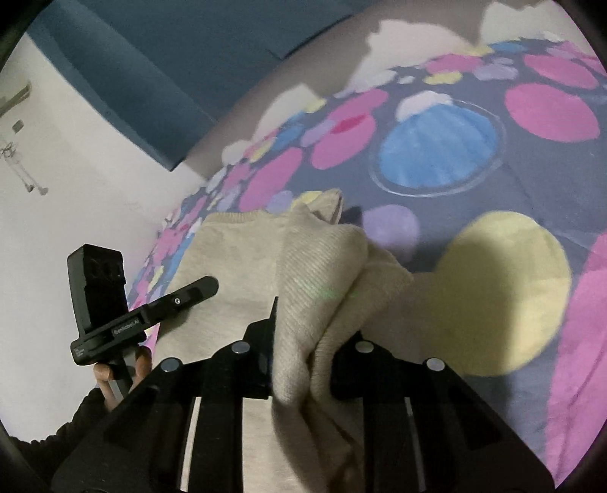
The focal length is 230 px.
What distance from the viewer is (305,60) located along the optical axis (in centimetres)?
46.8

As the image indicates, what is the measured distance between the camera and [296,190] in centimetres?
32.9

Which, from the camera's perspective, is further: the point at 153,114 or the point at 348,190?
the point at 153,114

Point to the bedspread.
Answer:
(531,171)

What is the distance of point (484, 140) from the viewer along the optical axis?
0.511 feet

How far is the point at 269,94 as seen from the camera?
56.3 cm

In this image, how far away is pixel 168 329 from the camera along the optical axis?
188 mm

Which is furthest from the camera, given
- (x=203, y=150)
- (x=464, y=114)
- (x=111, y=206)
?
(x=111, y=206)

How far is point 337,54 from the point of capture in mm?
440

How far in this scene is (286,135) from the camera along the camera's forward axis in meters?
0.523

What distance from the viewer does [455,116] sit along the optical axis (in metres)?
0.197

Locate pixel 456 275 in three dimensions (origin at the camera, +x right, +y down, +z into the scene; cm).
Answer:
(9.6, 2.0, 12.3)

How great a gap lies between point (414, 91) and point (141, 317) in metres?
0.447

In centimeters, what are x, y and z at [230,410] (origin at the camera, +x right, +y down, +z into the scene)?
(-2.2, 5.1, 5.5)

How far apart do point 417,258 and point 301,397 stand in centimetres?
12.1

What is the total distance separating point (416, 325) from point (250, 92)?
0.696m

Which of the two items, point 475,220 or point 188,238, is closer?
point 475,220

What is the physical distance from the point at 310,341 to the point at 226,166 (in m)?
0.794
